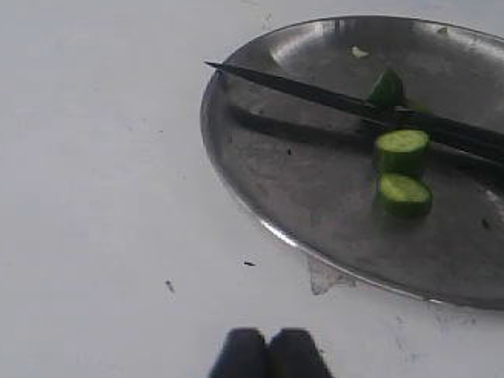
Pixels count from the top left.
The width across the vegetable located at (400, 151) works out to 3 cm.
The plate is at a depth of 38 cm.
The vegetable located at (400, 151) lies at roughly 40 cm from the camera.
